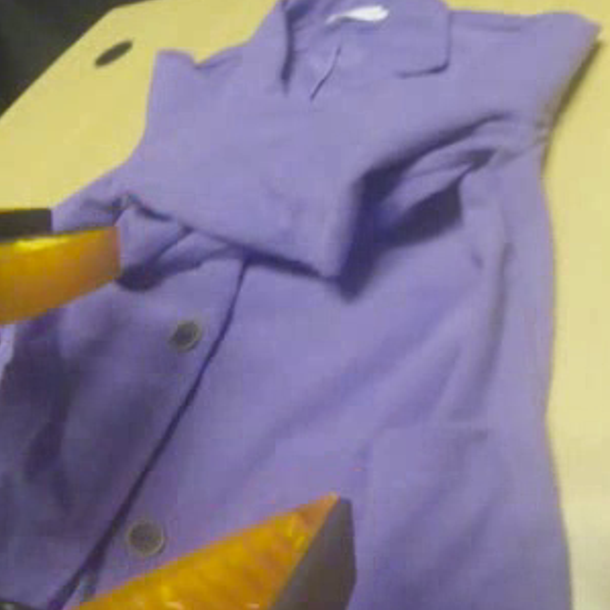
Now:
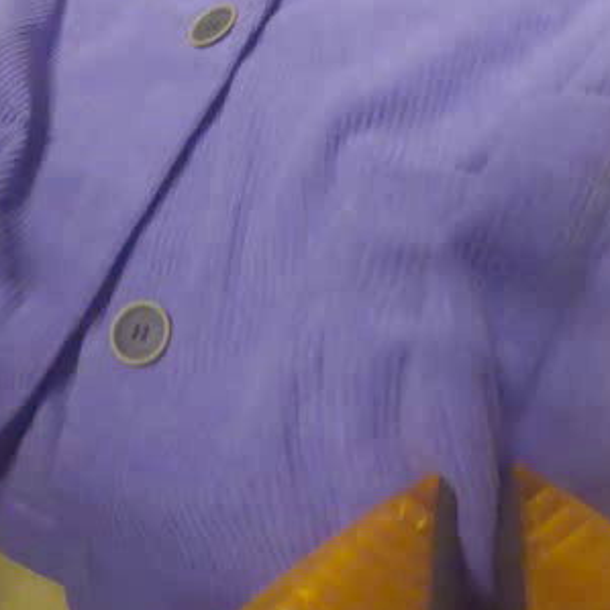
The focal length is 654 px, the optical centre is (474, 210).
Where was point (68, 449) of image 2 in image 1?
out of view
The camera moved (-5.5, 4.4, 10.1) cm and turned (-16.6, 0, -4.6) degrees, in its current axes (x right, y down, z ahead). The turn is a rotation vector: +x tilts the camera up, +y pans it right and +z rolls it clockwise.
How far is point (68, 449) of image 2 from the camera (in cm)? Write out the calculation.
Same point in image 1: out of view, so can't triangulate
Depth by eye: about 15.5 cm
